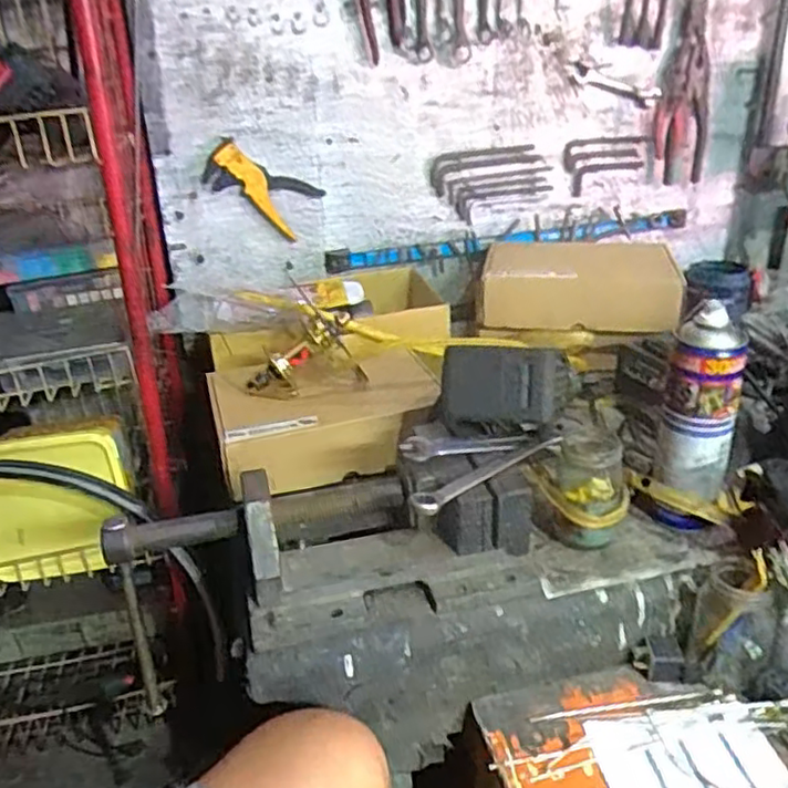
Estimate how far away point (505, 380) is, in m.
0.673
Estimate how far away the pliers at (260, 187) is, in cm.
108.3
